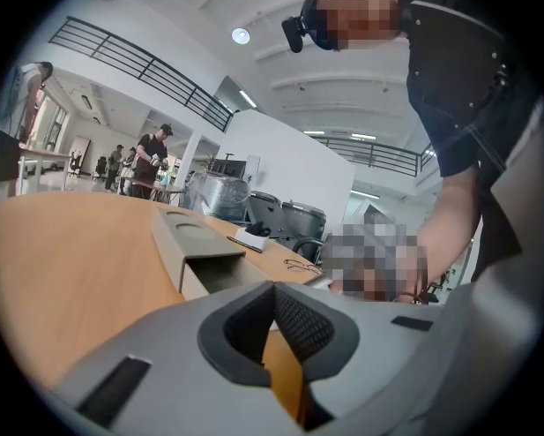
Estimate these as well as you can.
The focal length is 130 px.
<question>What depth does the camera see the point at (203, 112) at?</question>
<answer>3.47 metres</answer>
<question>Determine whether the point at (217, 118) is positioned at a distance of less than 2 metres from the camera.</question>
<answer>no</answer>
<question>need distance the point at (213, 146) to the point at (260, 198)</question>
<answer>4.09 metres</answer>
